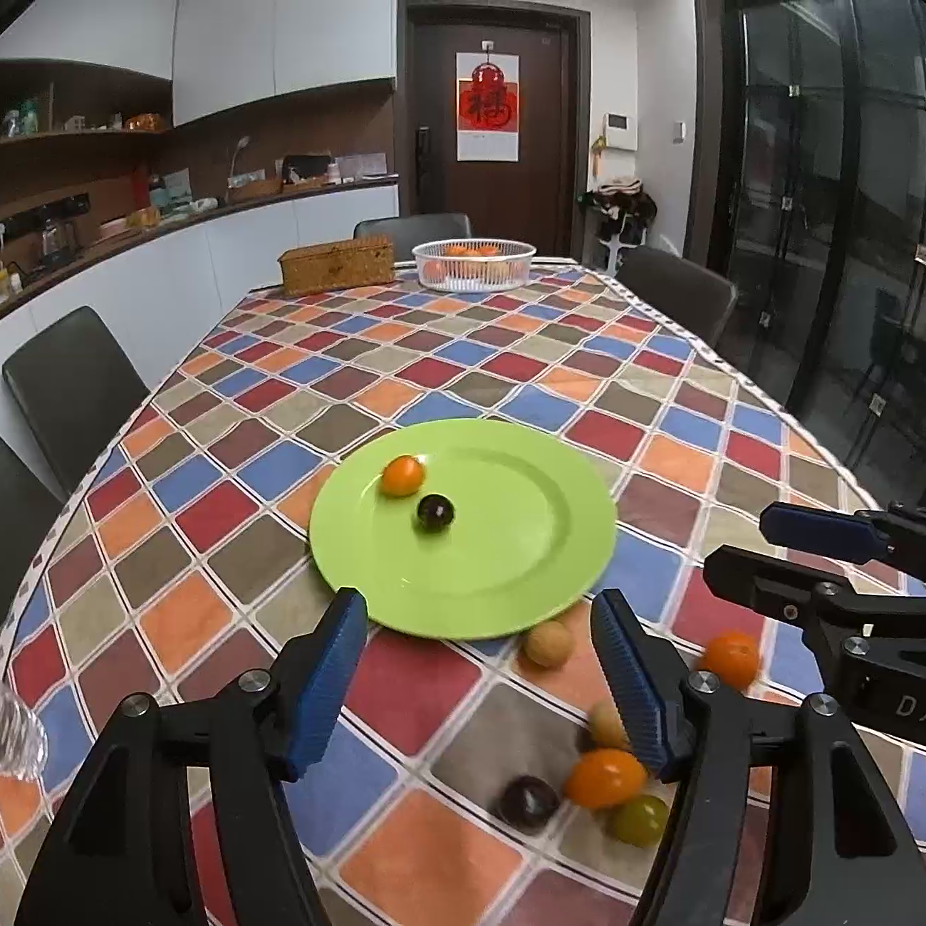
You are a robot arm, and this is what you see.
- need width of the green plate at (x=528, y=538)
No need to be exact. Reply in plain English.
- I'd put it at 8 inches.
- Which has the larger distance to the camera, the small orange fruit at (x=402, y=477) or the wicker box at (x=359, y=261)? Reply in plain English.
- The wicker box is more distant.
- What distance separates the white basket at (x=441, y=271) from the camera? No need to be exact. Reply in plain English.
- Estimated at 31 inches.
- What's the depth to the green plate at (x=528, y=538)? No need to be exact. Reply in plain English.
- I'd estimate 12 inches.
